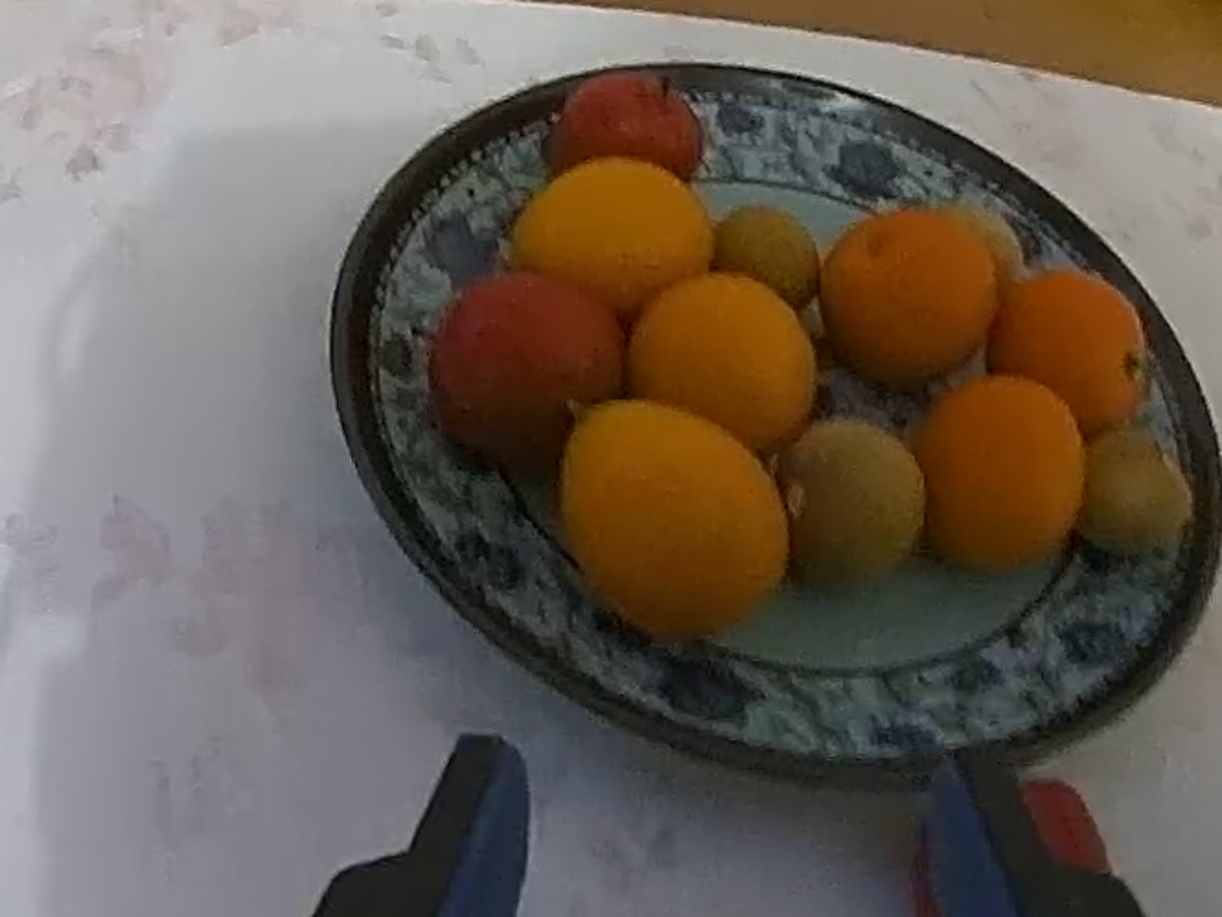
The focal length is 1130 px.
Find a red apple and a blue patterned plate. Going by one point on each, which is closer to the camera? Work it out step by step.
Red apple: pixel (630, 115), depth ≈ 21.4 cm
Blue patterned plate: pixel (906, 671), depth ≈ 18.7 cm
Depths: 18.7 < 21.4
Answer: blue patterned plate
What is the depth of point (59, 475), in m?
0.176
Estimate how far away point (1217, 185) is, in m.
0.322
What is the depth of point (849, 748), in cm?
16.8
